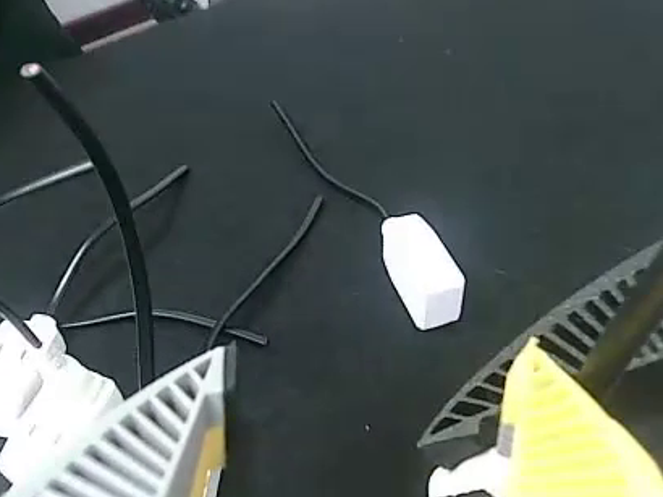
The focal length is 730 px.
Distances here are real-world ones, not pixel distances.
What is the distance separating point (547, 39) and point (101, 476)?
401 mm

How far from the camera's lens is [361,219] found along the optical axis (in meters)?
0.354

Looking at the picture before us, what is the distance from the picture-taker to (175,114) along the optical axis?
402 millimetres

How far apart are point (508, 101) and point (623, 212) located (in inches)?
3.46

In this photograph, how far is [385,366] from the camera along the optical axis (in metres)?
0.306

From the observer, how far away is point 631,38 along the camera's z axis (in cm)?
43.1

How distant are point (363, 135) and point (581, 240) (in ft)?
0.392

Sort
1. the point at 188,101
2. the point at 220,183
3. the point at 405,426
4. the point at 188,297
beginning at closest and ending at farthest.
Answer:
1. the point at 405,426
2. the point at 188,297
3. the point at 220,183
4. the point at 188,101

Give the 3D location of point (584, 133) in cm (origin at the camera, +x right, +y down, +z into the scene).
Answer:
(12.8, -5.8, 38.5)

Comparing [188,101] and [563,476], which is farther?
[188,101]

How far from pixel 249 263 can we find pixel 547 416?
24.3 cm

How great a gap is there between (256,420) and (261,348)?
0.106 ft

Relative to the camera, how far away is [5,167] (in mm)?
379

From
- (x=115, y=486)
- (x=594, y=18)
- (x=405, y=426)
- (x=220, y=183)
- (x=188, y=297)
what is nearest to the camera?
(x=115, y=486)

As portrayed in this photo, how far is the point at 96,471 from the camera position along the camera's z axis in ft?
0.301

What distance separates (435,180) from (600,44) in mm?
143

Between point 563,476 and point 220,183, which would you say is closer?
point 563,476

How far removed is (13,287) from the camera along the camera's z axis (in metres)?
0.332

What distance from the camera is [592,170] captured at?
370 mm

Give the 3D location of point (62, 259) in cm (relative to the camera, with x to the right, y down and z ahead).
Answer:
(-12.8, 0.5, 34.1)

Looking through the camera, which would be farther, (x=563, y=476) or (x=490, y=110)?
(x=490, y=110)

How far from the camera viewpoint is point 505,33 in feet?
1.435

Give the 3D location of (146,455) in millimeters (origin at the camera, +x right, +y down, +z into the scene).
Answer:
(-24, 27, 96)
